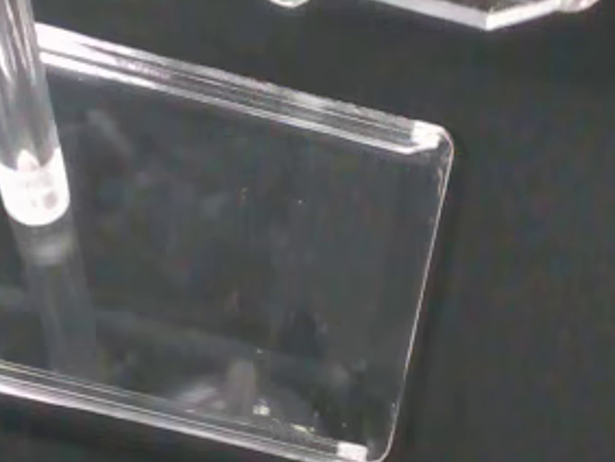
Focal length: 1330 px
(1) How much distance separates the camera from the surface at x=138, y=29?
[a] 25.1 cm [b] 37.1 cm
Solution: b
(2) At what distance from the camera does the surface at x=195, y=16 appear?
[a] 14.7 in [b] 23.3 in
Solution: a
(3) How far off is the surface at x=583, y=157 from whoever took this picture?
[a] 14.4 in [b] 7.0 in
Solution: a
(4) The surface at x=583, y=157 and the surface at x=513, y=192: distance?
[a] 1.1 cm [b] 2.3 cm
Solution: b
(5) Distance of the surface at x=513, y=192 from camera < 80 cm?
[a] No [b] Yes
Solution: b
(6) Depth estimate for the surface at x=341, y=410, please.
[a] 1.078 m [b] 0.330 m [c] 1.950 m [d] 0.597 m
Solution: b
